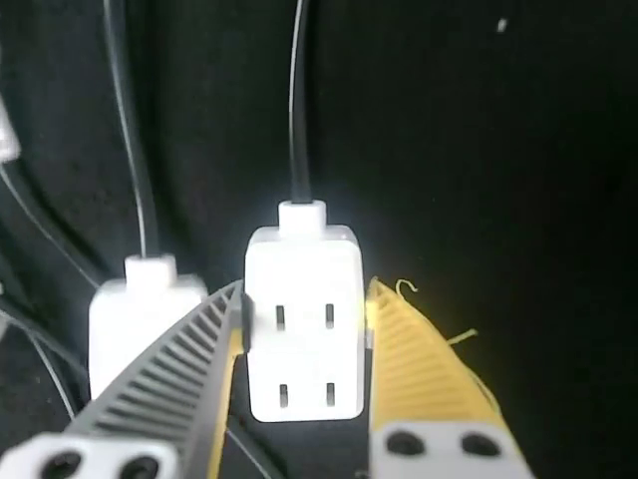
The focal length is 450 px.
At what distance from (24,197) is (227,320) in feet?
0.211

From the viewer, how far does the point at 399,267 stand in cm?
12.5

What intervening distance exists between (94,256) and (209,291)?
0.108 feet

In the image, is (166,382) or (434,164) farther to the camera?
(434,164)

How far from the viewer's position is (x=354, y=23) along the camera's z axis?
10.6 centimetres

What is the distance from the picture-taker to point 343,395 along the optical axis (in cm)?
11.3

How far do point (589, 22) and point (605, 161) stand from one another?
0.111 ft

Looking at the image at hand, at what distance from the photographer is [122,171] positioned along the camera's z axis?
0.118m

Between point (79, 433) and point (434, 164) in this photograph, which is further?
point (434, 164)

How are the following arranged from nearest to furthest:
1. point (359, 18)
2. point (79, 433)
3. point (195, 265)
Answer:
point (79, 433), point (359, 18), point (195, 265)

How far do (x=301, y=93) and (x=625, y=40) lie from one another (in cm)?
7.7

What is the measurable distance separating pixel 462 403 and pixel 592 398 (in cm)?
8.2

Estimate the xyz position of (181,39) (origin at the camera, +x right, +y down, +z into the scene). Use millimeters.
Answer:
(-30, -46, 108)

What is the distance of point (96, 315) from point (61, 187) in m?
0.035

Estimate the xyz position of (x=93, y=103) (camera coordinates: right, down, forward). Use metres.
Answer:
(-0.053, -0.032, 0.113)

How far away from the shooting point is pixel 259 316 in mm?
110

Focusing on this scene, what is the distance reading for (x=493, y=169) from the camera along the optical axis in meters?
0.116

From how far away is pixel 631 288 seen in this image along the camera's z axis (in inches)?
4.97

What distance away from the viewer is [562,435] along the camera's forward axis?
14.3 centimetres

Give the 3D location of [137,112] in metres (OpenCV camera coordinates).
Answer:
(-0.042, -0.030, 0.113)

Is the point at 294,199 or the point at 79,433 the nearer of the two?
the point at 79,433

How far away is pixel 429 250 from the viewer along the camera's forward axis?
0.406 feet

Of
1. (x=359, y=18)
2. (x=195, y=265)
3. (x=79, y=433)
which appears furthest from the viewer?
(x=195, y=265)
